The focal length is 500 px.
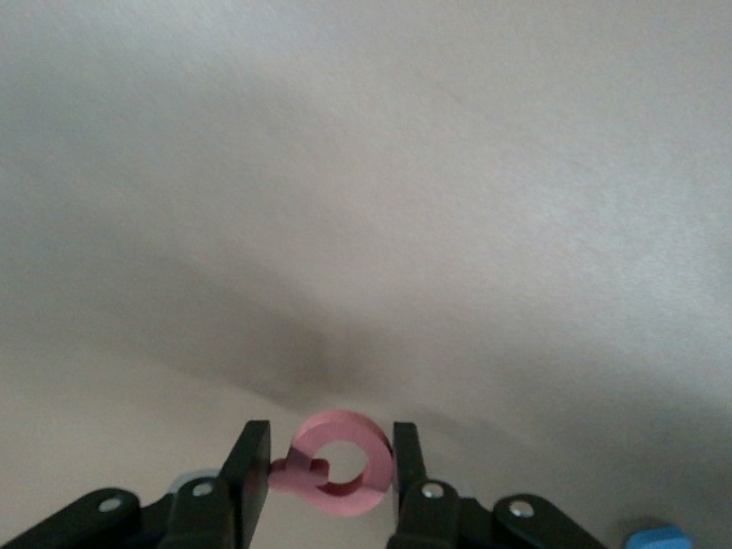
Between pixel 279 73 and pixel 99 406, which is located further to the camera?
pixel 99 406

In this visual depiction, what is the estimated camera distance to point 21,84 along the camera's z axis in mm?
191

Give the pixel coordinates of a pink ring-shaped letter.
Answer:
(335, 462)

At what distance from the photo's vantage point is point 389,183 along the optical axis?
0.637ft

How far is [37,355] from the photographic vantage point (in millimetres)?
216

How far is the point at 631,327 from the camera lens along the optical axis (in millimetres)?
202

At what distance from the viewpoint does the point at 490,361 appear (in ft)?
0.68

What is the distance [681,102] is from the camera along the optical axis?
0.604 feet

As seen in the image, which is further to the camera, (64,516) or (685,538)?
(685,538)

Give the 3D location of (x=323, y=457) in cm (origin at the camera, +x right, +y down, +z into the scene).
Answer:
(-1.9, 8.0, 21.8)

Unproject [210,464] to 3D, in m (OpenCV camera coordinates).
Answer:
(-0.071, 0.086, 0.224)

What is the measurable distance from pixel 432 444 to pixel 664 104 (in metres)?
0.16

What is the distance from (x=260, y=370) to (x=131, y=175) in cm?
9.5

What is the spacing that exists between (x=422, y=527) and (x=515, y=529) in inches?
0.77

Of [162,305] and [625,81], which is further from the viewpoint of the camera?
[162,305]

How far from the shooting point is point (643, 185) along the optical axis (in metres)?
0.19

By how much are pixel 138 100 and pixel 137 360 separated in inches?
4.24

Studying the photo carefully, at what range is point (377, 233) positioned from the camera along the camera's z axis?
198mm
